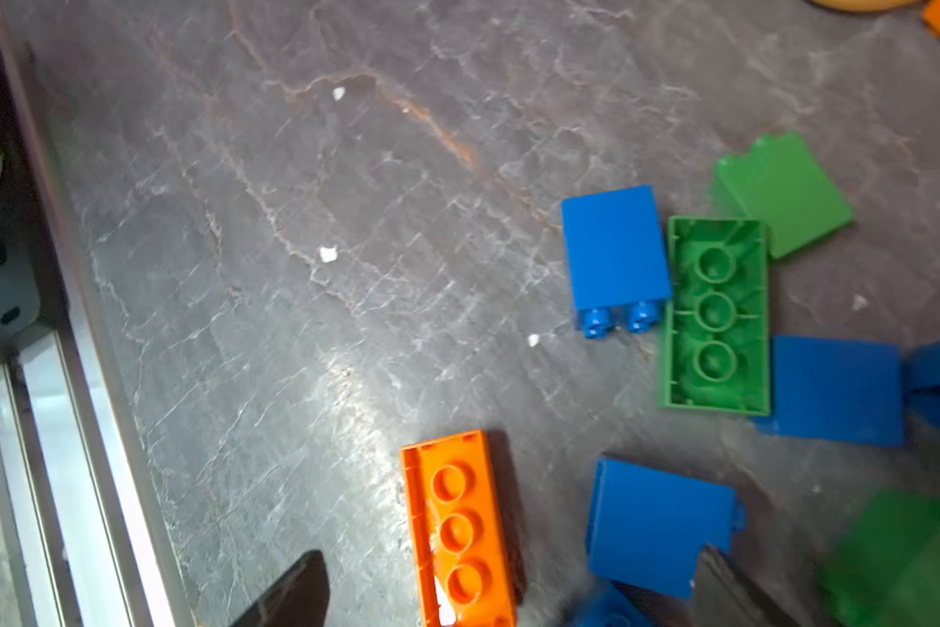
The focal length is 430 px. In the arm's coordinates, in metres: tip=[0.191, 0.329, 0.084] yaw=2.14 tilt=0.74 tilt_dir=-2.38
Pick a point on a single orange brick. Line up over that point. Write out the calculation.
Single orange brick: at (461, 536)
Going straight down, the gripper lands at: (530, 523)
Error right in the picture ≈ -0.024 m
Error up in the picture ≈ -0.004 m
Picture right, in the arm's axes = (cos(yaw), sin(yaw)) = (cos(2.14), sin(2.14)) = (-0.539, 0.842)
Picture up, in the arm's axes = (-sin(yaw), cos(yaw)) = (-0.842, -0.539)
Move = error right × picture right + error up × picture up = -0.024 × (-0.539, 0.842) + (-0.004) × (-0.842, -0.539) = (0.016, -0.018) m
Goal = tip + move = (0.191, 0.329) + (0.016, -0.018) = (0.207, 0.311) m
Distance to move = √(0.016² + (-0.018)²) = 0.024 m
Lined up already (within 0.02 m)? 0.024 ≥ 0.02, so no
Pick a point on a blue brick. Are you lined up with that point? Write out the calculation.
Blue brick: at (658, 523)
Going straight down, the gripper lands at: (530, 523)
Error right in the picture ≈ 0.042 m
Error up in the picture ≈ 0.005 m
Picture right, in the arm's axes = (cos(yaw), sin(yaw)) = (cos(2.14), sin(2.14)) = (-0.539, 0.842)
Picture up, in the arm's axes = (-sin(yaw), cos(yaw)) = (-0.842, -0.539)
Move = error right × picture right + error up × picture up = 0.042 × (-0.539, 0.842) + 0.005 × (-0.842, -0.539) = (-0.027, 0.033) m
Goal = tip + move = (0.191, 0.329) + (-0.027, 0.033) = (0.164, 0.362) m
Distance to move = √((-0.027)² + 0.033²) = 0.043 m
Lined up (within 0.02 m)? 0.043 ≥ 0.02, so no
